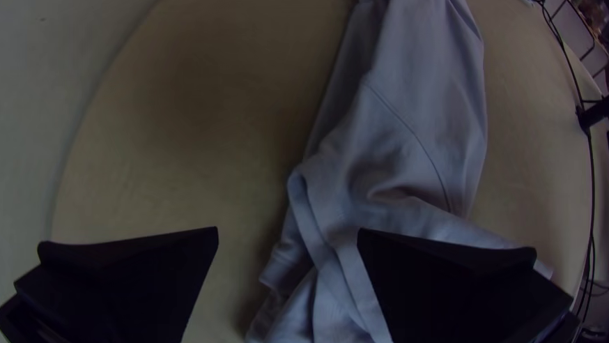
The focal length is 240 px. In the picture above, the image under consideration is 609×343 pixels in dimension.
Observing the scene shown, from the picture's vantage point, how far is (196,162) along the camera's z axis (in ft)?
0.637

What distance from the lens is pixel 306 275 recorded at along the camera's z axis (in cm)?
13.8

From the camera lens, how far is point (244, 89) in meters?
0.207

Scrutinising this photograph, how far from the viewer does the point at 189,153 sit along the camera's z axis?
0.197 meters

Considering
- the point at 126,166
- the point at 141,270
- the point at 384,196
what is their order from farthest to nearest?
1. the point at 126,166
2. the point at 384,196
3. the point at 141,270

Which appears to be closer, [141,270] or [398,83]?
[141,270]

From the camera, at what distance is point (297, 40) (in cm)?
21.8

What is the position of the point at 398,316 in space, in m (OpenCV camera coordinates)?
(0.035, 0.051, 0.070)

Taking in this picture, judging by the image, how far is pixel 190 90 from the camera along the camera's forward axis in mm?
212

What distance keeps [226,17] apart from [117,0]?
0.635 ft

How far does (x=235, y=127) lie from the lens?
19.9 centimetres

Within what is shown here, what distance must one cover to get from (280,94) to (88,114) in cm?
27.3

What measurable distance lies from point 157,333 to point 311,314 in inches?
3.87

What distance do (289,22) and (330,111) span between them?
0.126 metres

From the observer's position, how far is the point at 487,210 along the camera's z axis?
167mm

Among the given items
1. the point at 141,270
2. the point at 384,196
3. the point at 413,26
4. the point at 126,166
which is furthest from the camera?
the point at 126,166

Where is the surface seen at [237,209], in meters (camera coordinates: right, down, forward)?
(-0.052, 0.030, 0.183)

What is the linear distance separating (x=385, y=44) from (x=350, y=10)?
109 millimetres

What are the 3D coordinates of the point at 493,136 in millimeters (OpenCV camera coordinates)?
(188, -34, 182)

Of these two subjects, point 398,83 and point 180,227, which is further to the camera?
point 180,227

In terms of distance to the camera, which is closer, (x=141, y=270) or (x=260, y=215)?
(x=141, y=270)

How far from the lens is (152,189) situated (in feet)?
0.626
